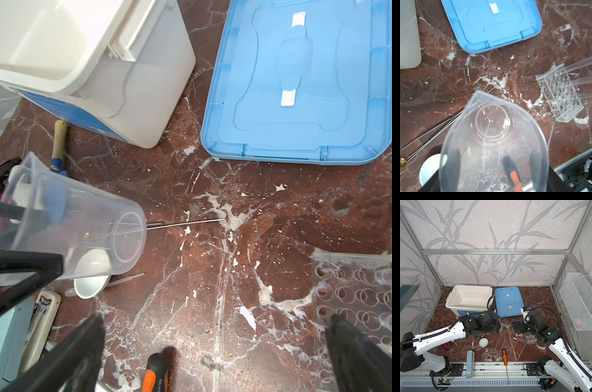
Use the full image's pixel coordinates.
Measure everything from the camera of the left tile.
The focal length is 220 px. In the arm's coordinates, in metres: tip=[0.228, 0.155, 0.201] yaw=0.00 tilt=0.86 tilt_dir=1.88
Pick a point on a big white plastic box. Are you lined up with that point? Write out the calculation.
Big white plastic box: at (144, 85)
Spot straight below the gripper: (264, 295)
Offset right in the image ≈ -0.132 m
Offset up in the image ≈ 0.260 m
Image right, in the arm's axes = (cos(yaw), sin(yaw)) = (cos(0.00), sin(0.00)) = (1.000, 0.000)
Image up, in the arm's axes = (-sin(yaw), cos(yaw)) = (0.000, 1.000)
Move = offset right × image right + offset up × image up = -0.132 × (1.000, 0.000) + 0.260 × (0.000, 1.000) = (-0.132, 0.260) m
Target = tip + move = (0.228, 0.155) + (-0.132, 0.260) = (0.096, 0.415) m
Distance to move = √((-0.132)² + 0.260²) = 0.292 m
Lined up (within 0.02 m)? 0.292 ≥ 0.02, so no
